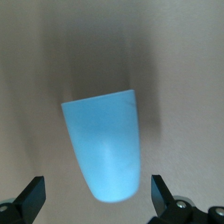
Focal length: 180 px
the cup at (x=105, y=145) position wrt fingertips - right 0.6 cm / up 3.0 cm / forward 0.3 cm
